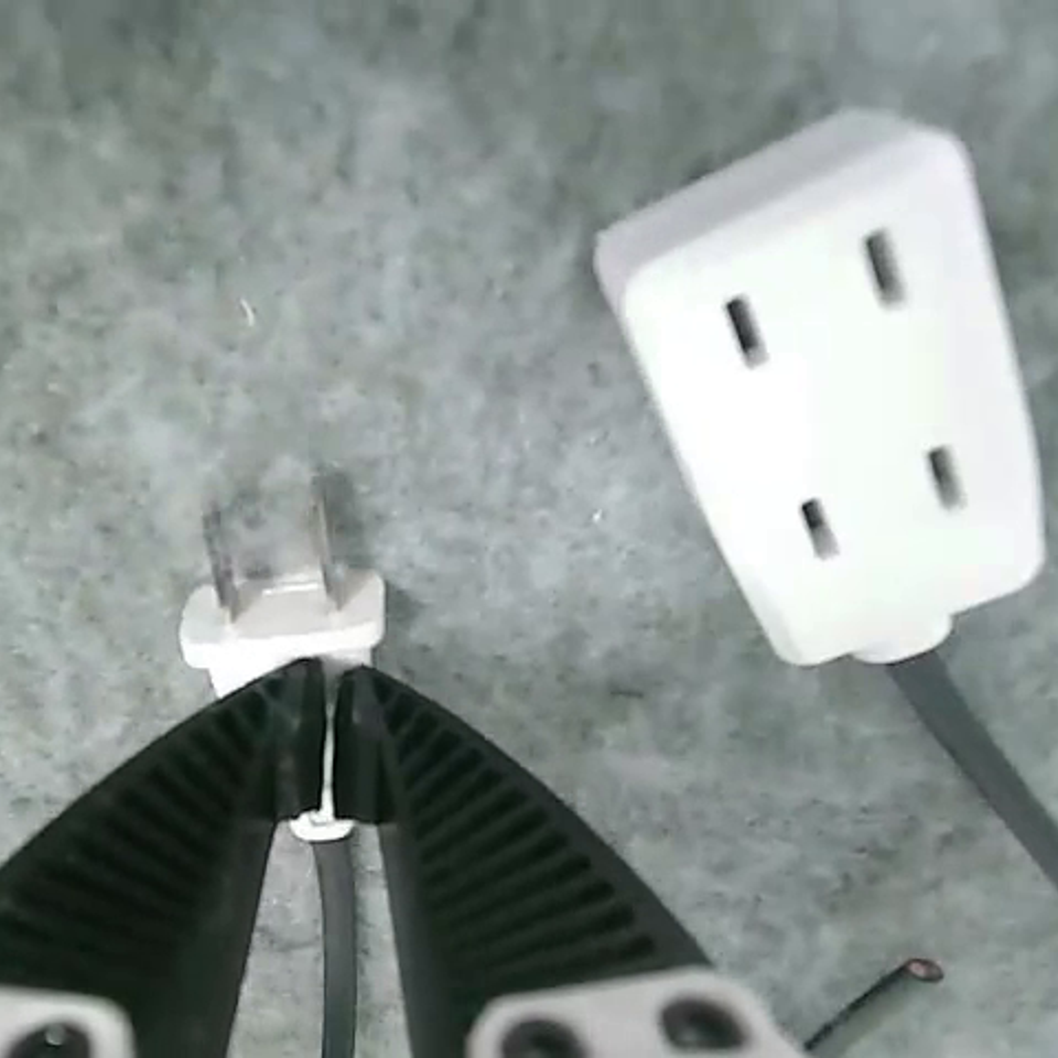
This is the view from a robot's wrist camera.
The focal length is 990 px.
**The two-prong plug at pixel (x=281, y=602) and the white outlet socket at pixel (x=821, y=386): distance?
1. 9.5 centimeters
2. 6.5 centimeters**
2. 6.5 centimeters

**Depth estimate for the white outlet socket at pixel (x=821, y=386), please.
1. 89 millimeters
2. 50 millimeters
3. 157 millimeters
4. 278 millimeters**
1. 89 millimeters

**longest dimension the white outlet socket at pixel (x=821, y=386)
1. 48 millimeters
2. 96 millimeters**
1. 48 millimeters

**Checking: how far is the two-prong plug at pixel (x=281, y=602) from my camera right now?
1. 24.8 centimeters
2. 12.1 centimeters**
2. 12.1 centimeters

